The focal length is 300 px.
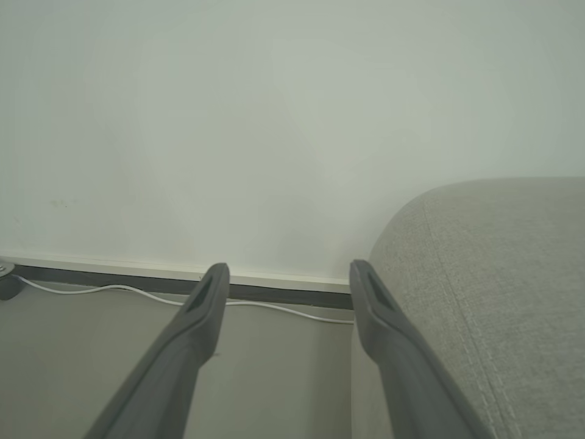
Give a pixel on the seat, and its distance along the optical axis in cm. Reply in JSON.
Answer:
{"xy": [553, 293], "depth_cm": 14.7}

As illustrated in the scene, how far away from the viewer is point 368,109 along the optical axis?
1.324 ft

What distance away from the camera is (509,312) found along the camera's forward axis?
0.148 metres

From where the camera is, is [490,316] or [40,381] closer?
[490,316]

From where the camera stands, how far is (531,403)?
11.2 centimetres

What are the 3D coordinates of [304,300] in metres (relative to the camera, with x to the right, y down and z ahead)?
(0.024, 0.166, 0.603)

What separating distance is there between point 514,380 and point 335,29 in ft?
1.235

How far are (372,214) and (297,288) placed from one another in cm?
21.1

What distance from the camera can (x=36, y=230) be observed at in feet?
2.007

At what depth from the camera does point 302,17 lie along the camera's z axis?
35.9 cm

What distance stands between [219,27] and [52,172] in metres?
0.401

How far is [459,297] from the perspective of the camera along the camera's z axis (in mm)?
171

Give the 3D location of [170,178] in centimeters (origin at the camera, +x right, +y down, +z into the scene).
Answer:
(-20.3, -6.9, 50.1)

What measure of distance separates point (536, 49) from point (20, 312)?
979mm

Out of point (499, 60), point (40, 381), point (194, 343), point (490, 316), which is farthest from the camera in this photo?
point (40, 381)

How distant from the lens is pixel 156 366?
0.066 metres

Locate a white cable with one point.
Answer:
(155, 297)

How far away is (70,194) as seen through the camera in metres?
0.547

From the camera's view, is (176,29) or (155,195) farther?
(155,195)
